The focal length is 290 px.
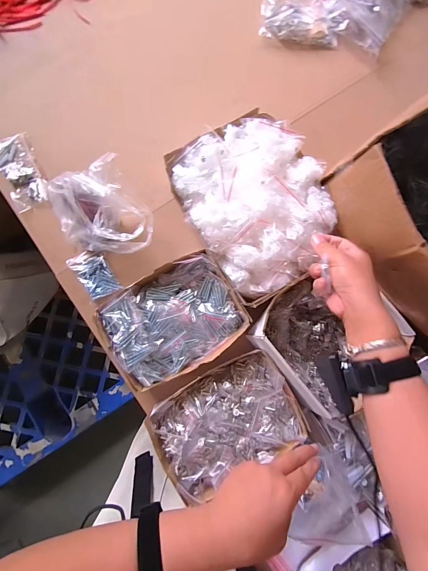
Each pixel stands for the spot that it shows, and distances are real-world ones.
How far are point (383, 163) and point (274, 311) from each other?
0.860 ft

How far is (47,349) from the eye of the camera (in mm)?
1078

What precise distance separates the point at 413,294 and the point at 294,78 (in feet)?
1.62

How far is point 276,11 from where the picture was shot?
0.58 metres

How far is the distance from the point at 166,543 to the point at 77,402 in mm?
911

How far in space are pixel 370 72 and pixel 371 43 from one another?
0.194ft

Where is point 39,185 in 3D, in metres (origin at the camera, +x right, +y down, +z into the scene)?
(-0.335, -0.192, 0.540)

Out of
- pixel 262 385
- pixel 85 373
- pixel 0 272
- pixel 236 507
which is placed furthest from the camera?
pixel 85 373

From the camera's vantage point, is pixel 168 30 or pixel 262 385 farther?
pixel 168 30

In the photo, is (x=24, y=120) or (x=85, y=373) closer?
(x=24, y=120)

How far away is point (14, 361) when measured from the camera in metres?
1.04

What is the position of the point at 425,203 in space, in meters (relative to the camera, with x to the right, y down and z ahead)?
(0.351, -0.138, 0.479)

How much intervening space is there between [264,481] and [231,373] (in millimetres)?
202

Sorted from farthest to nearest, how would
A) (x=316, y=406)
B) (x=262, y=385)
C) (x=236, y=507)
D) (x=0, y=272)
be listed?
1. (x=0, y=272)
2. (x=262, y=385)
3. (x=316, y=406)
4. (x=236, y=507)

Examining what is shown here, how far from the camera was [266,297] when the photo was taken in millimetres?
474

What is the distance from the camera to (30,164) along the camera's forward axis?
54.0cm

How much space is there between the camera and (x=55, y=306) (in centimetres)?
108.1

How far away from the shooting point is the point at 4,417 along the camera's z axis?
103.6 centimetres

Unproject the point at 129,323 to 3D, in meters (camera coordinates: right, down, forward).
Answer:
(-0.138, 0.061, 0.471)

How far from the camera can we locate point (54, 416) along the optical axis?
1.06m

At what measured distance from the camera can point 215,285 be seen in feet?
1.69

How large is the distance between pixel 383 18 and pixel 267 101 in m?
0.28

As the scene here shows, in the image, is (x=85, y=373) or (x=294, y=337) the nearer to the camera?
(x=294, y=337)
